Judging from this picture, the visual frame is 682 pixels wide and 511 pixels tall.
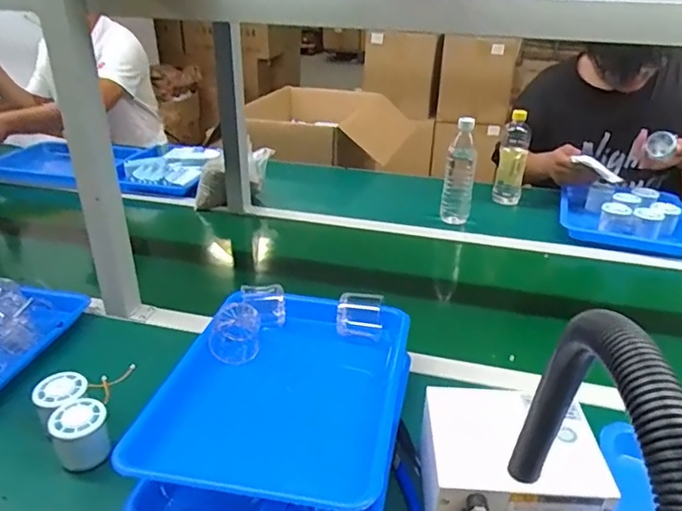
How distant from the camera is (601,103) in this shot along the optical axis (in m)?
1.361

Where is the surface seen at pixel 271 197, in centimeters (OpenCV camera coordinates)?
(-16.5, -13.7, 129.4)

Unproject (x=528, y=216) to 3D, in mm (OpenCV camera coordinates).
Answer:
(435, -90, 1274)

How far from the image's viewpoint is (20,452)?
596 mm

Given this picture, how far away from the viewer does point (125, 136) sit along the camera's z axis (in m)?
1.817

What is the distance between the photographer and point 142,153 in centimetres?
146.8

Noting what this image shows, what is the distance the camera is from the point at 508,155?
50.66 inches

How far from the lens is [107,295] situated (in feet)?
2.826

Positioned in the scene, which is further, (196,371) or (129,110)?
(129,110)

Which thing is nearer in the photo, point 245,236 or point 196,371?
point 196,371

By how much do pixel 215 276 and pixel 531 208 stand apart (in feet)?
3.194

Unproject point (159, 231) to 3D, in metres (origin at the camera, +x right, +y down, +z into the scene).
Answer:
(-0.472, -0.064, 1.430)

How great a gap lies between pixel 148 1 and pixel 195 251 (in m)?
0.921

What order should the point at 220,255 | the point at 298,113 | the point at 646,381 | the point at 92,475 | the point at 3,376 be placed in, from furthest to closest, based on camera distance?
1. the point at 298,113
2. the point at 220,255
3. the point at 3,376
4. the point at 92,475
5. the point at 646,381

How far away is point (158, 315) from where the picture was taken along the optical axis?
0.870 meters

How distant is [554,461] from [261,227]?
894mm

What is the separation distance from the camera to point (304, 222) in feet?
4.239

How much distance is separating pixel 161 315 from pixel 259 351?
0.268 metres

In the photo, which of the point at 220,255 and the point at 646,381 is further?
the point at 220,255

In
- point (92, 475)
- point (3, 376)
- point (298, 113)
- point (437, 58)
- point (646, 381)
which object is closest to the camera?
point (646, 381)

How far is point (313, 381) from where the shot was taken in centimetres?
70.2

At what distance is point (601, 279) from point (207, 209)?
1038 mm

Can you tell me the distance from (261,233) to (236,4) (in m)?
0.612
